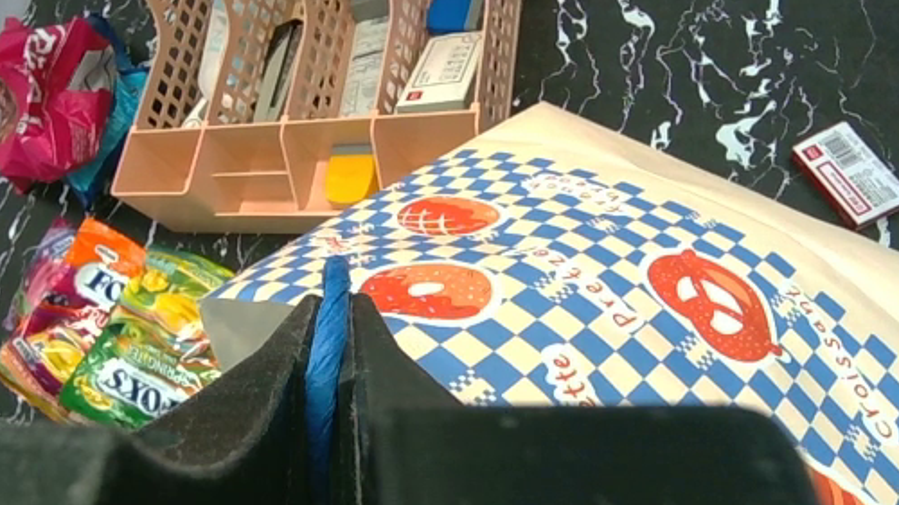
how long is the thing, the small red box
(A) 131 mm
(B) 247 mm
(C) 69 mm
(C) 69 mm
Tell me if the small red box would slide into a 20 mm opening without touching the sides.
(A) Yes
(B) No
(B) No
